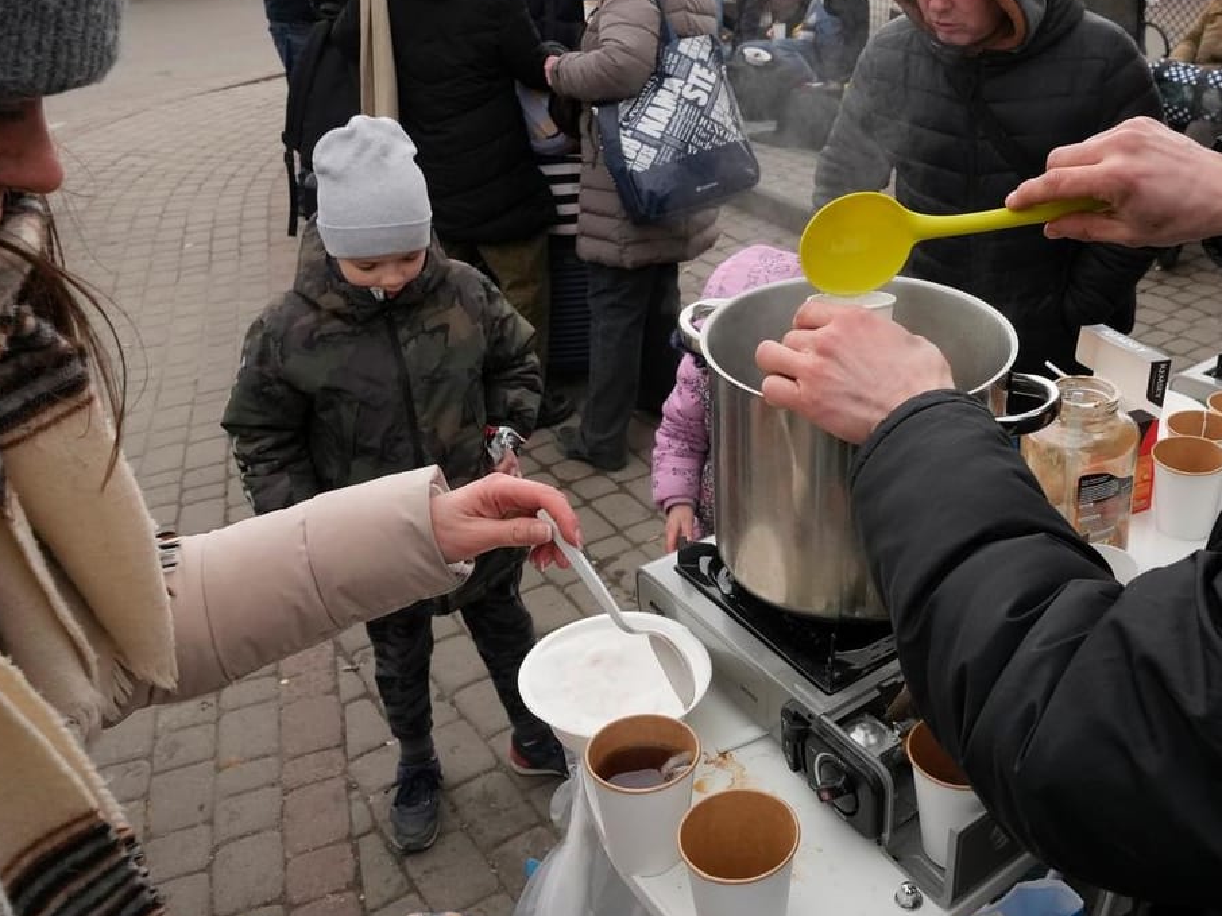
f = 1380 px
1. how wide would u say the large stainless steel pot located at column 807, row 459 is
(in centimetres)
About 30.2 centimetres.
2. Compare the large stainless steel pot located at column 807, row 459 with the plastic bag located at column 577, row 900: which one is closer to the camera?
The large stainless steel pot.
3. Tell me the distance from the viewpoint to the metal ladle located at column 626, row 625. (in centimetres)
About 133.2 centimetres.
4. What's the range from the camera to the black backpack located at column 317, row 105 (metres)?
About 2.889 metres.
